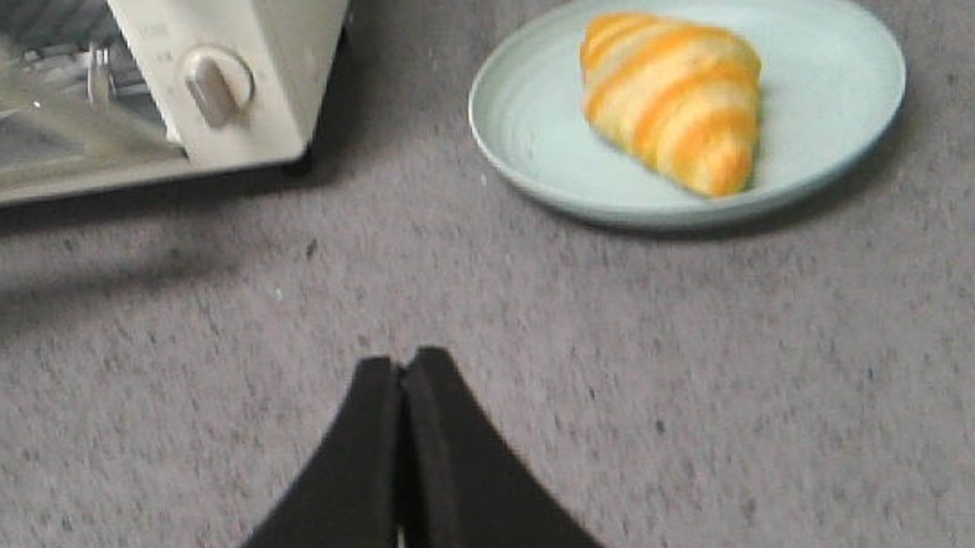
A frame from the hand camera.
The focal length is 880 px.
> Measure the width of the bread from the image. Use mm. Roughly is fine.
82 millimeters
> the depth at the plate? Use mm. Roughly is fine.
433 millimeters
